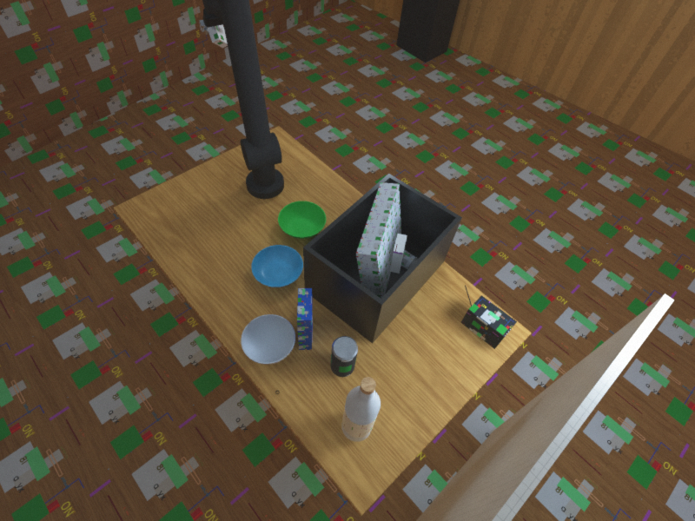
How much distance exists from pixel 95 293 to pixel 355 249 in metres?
1.400

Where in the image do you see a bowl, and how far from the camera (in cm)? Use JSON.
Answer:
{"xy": [277, 266], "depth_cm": 137.3}

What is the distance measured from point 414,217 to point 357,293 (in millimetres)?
378

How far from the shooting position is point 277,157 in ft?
4.680

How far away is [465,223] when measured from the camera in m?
2.483

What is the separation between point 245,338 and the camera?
1192 millimetres

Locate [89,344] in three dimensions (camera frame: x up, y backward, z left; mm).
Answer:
(-370, -1939, 1140)

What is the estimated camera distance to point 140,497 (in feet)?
5.290

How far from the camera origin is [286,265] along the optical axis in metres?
1.377

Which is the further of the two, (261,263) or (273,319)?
(261,263)

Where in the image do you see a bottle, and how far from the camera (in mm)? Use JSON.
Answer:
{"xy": [360, 411], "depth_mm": 923}

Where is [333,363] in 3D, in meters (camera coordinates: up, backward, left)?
(-0.266, -1.138, 0.037)

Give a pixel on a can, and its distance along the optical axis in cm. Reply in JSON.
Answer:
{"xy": [343, 356], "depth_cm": 108.7}

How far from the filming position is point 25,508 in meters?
1.571

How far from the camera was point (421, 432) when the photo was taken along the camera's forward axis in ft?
3.644

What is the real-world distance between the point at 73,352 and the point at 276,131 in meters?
1.300

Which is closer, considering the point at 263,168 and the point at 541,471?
the point at 541,471

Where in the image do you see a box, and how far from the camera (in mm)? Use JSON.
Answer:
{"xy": [398, 253], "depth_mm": 1213}

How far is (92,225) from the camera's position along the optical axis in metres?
2.319

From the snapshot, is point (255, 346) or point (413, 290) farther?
point (413, 290)

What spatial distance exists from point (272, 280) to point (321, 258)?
0.271 m
